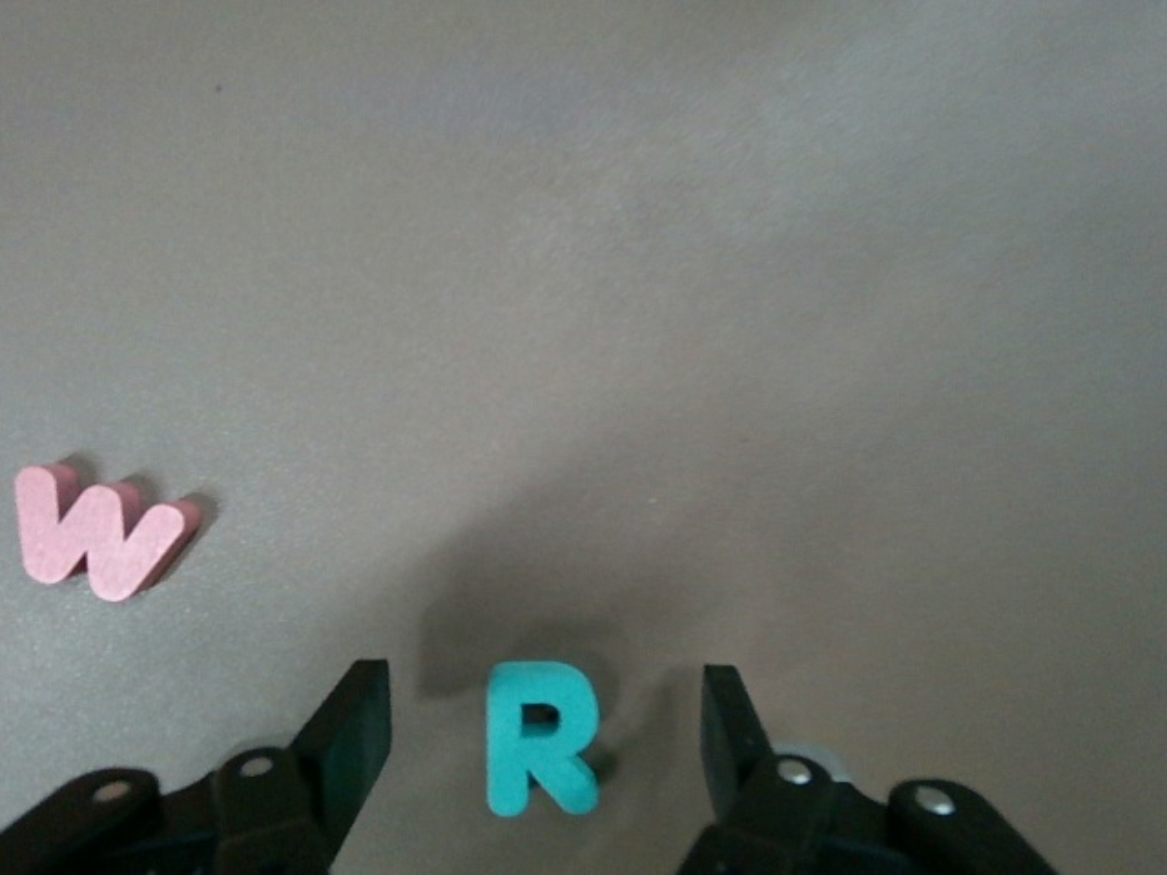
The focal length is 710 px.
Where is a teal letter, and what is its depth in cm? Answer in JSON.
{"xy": [540, 751], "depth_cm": 15.9}
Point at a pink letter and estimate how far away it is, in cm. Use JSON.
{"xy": [95, 529], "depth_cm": 15.3}
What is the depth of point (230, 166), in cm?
15.3
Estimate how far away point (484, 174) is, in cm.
15.7
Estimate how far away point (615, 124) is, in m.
0.159
